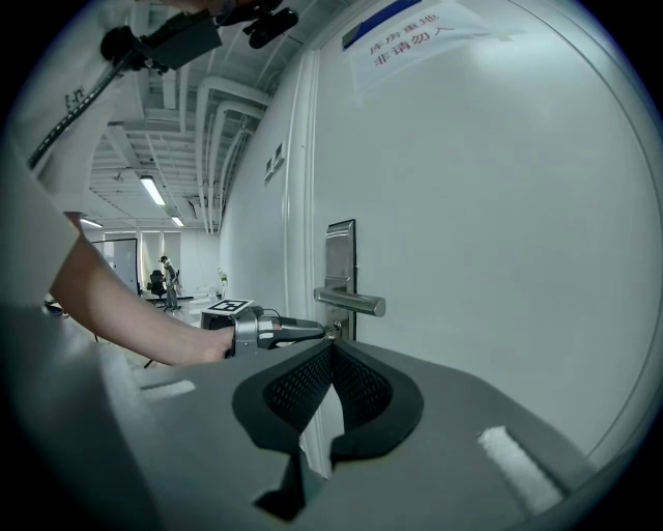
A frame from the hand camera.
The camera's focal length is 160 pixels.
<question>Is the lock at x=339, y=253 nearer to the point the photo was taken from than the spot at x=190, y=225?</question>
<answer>Yes.</answer>
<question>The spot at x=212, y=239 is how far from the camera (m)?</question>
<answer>4.355 meters.</answer>
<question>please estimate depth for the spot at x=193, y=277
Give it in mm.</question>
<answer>3960 millimeters.</answer>
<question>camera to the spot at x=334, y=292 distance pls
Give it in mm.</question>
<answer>231 millimeters.</answer>
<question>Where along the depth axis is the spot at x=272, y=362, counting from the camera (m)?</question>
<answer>0.069 meters.</answer>
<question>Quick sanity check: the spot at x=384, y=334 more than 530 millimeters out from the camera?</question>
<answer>No.</answer>
